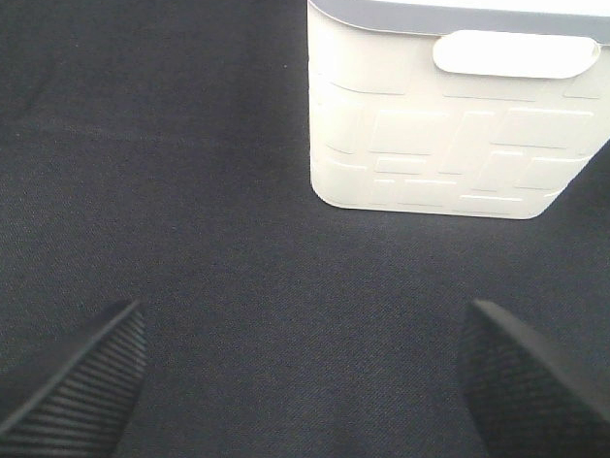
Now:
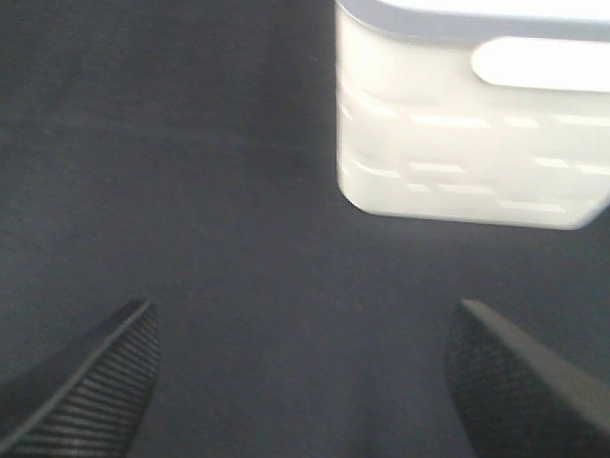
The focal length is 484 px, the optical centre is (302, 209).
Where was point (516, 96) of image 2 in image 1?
[473, 86]
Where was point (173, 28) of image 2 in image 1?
[146, 37]
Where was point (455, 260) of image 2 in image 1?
[423, 253]
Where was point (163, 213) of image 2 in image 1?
[137, 213]
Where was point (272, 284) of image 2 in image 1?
[247, 279]
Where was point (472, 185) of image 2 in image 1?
[437, 177]
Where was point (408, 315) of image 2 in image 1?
[380, 306]
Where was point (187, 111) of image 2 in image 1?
[161, 115]
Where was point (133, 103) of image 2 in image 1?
[106, 107]
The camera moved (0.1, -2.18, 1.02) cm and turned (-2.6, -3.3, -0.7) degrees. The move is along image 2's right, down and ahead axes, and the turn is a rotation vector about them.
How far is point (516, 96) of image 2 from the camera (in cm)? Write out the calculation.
Match in image 1: (473, 86)
Lens distortion: small
Without the rotation = (473, 86) rotated by (2.6, 3.3, 0.7) degrees = (509, 62)
Shift in y = 62 − 96 = -34 px
Pixels from centre = 62 − 209 = -147 px
Depth = (focal length × move down − pixels from centre × move ahead) ÷ shift = (484 × (-2.18) − (-147) × 1.02) ÷ (-34) = (-1055.12 − (-149.94)) ÷ (-34) = -905.18 ÷ (-34) = 26.6 cm
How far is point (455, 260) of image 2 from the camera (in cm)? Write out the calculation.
Match in image 1: (423, 253)
Lens distortion: small
Without the rotation = (423, 253) rotated by (2.6, 3.3, 0.7) degrees = (452, 233)
Shift in y = 233 − 260 = -27 px
Pixels from centre = 233 − 209 = 24 px
Depth = (focal length × move down − pixels from centre × move ahead) ÷ shift = (484 × (-2.18) − 24 × 1.02) ÷ (-27) = (-1055.12 − 24.48) ÷ (-27) = -1079.6 ÷ (-27) = 40.0 cm
